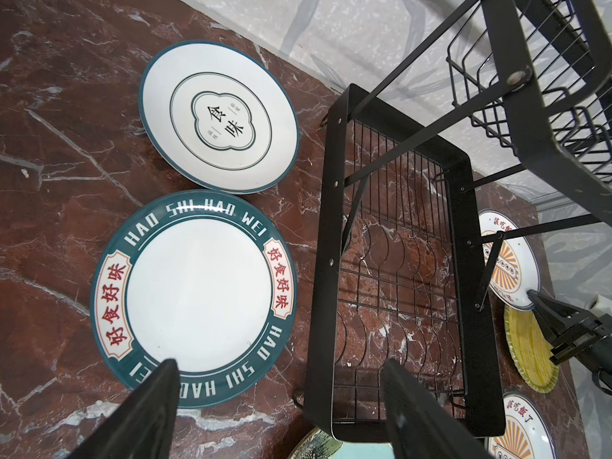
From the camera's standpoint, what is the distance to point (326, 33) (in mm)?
421

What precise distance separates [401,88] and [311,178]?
0.28m

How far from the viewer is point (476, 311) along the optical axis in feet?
1.39

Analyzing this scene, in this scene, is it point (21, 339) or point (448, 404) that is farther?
point (448, 404)

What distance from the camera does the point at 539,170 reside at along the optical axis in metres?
0.17

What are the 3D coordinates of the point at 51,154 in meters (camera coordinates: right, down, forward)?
(-0.249, -0.068, 0.229)

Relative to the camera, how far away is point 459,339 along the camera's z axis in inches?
17.11

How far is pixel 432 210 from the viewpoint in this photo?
0.52m

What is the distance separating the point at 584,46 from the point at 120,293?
0.53 metres

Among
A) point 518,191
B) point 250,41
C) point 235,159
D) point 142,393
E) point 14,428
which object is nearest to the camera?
point 142,393

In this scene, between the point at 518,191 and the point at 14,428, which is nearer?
the point at 14,428

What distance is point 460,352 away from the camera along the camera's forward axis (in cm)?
46.0

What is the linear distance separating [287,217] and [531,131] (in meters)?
0.25

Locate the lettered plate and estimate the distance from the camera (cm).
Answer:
(197, 286), 26.3 cm

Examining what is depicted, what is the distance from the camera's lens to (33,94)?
9.15 inches

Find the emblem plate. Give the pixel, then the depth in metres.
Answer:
(224,119), 0.330 metres

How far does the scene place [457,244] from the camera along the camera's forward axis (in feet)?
1.56

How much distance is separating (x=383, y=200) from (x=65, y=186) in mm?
432

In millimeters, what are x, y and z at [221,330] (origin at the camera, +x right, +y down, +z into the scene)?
(-91, 100, 266)
